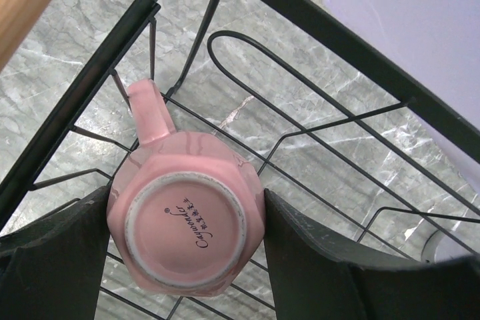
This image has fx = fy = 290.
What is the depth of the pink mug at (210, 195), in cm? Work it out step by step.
Real size ≈ 6.6 cm
Opposite edges: (113, 179), (264, 205)
Apparent size = √((264 − 113)² + (205 − 179)²) = 153 px
Distance from the camera = focal length × real size / apparent size = 290 × 6.6 / 153 = 12.5 cm
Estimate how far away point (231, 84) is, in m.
0.27
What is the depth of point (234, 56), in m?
0.26
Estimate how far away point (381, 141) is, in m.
0.29
